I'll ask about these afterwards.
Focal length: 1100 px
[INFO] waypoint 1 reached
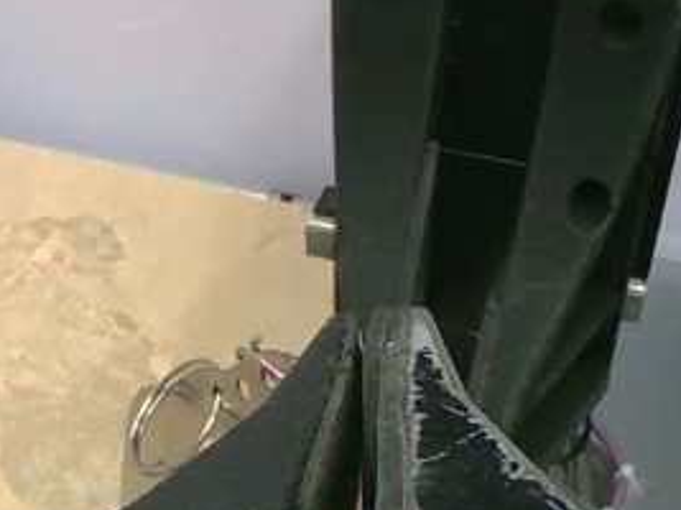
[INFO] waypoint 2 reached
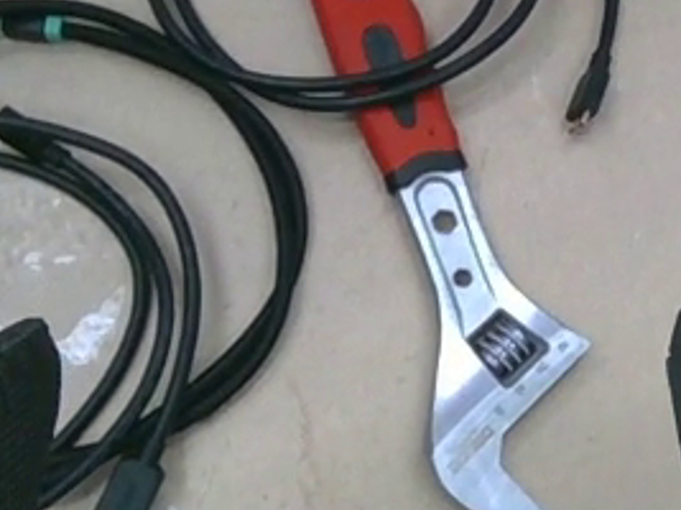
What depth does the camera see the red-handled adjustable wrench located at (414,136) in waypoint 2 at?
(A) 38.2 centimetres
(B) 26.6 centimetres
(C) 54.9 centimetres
A

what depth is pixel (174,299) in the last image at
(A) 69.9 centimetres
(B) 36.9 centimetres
B

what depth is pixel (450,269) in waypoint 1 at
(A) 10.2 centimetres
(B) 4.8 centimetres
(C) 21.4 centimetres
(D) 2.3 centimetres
C

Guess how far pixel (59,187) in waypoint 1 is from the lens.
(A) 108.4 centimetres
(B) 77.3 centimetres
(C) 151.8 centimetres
B

